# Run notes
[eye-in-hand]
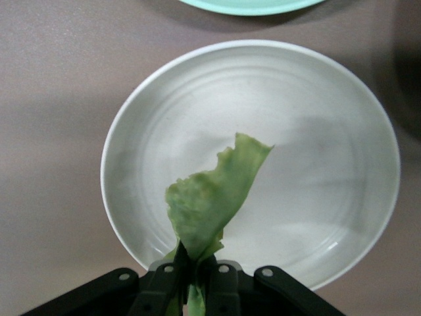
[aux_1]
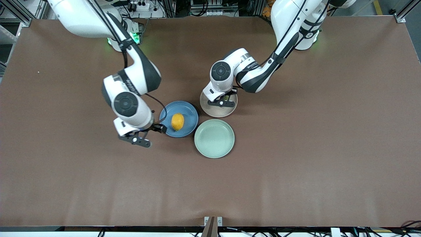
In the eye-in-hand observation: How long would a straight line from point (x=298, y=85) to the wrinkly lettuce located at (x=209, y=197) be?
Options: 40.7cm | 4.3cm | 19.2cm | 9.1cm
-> 9.1cm
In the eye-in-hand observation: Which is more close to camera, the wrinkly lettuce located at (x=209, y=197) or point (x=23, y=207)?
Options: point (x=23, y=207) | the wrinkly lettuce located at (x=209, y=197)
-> the wrinkly lettuce located at (x=209, y=197)
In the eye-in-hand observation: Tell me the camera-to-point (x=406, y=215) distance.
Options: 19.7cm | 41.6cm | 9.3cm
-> 19.7cm
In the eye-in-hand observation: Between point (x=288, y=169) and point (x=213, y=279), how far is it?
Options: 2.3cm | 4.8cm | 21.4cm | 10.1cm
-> 10.1cm
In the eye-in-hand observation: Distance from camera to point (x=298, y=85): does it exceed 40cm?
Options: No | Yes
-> No
